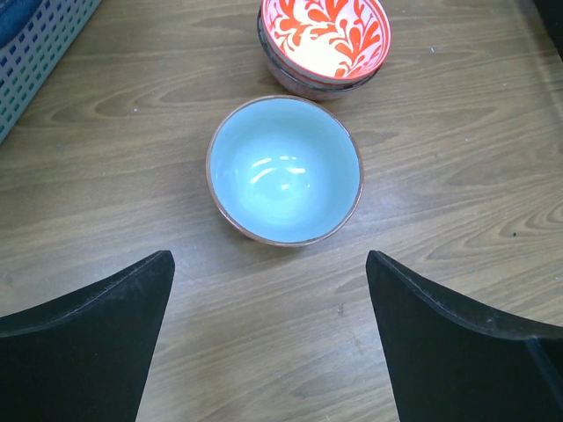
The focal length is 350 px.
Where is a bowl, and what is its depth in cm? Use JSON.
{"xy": [284, 170], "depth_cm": 29.7}
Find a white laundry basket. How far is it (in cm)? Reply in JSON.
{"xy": [30, 56], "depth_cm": 25.1}
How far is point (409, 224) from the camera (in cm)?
33.6
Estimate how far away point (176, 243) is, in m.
0.291
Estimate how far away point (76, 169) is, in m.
0.289
